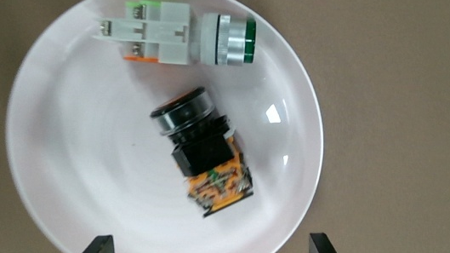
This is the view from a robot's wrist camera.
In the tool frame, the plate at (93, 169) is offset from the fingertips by 3 inches to the left, 1 inch up and 2 inches forward.
